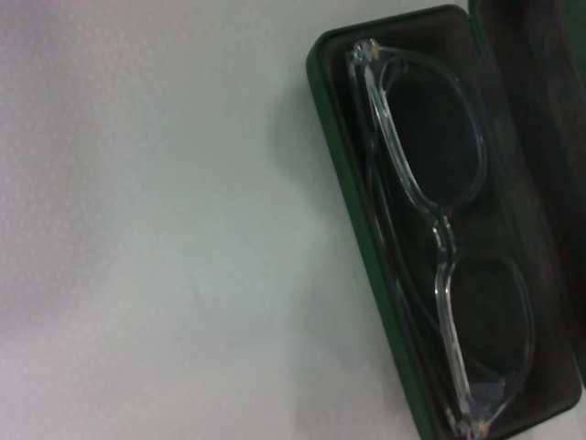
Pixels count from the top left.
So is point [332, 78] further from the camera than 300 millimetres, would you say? No.
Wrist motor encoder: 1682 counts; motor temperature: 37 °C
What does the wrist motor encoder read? 1682 counts
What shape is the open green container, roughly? A rounded rectangle
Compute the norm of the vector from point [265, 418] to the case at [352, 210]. I get 81 millimetres.
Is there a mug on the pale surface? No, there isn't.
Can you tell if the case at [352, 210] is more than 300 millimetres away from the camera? No.
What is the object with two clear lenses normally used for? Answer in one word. Seeing
